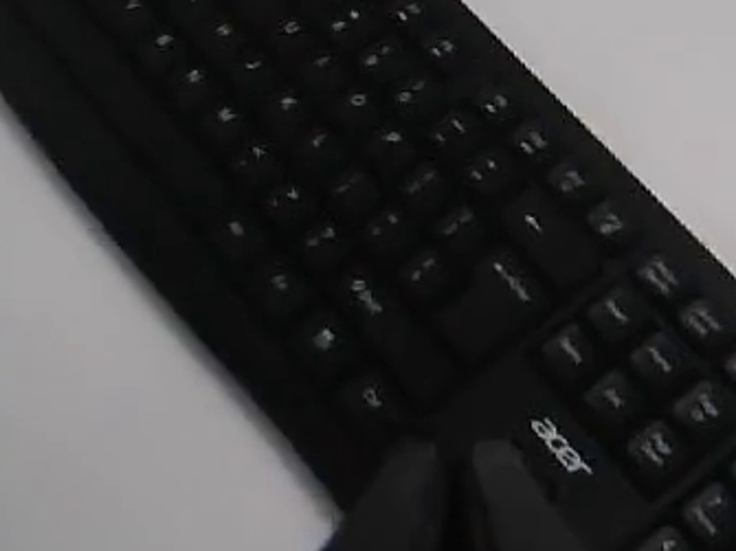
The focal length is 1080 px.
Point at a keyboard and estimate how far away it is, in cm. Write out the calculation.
Pixel: (328, 163)
Opposite edges: (278, 424), (579, 126)
Size in the image = √((579 - 278)² + (424 - 126)²) = 424 px
Physical size ≈ 13.9 cm
Distance from the camera = focal length · physical size / size in the image = 1080 · 13.9 / 424 = 35.4 cm
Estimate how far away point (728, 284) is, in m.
0.341
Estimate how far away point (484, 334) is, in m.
0.333
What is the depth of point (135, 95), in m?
0.370
